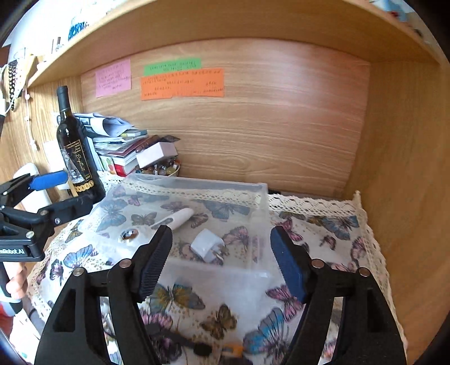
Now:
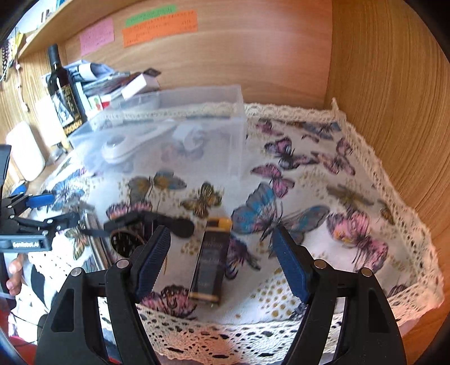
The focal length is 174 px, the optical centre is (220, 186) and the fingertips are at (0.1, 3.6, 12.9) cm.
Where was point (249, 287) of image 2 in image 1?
out of view
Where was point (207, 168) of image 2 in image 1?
[225, 282]
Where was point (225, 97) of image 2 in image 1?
[248, 188]
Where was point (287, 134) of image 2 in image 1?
[306, 240]
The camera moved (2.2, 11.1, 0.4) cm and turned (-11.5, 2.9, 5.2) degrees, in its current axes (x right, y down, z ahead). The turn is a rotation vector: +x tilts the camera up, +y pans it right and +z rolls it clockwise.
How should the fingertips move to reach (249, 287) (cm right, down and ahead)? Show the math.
In image 1: out of view, so can't triangulate
Estimated depth: about 11.1 cm
Right of the camera: about 2.1 cm
Down from the camera: about 7.5 cm
Offset = (right, down, depth) - fingertips = (2.1, 7.5, 11.1) - (0.1, 3.6, 12.9) = (2.0, 3.9, -1.8) cm
Would closing now pinch that exact spot? no
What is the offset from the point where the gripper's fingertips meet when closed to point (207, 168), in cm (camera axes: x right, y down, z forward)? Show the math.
In image 1: (225, 282)
Lens distortion: too large to triangulate
Estimated depth: about 20.6 cm
Right of the camera = (x - centre x) * depth / focal length = (207 - 220) * 20.6 / 174 = -1.5 cm
Down from the camera = (y - centre y) * depth / focal length = (168 - 186) * 20.6 / 174 = -2.1 cm
Offset = (right, down, depth) - fingertips = (-1.5, -2.1, 20.6) - (0.1, 3.6, 12.9) = (-1.6, -5.7, 7.7) cm
Would closing now pinch that exact spot? no
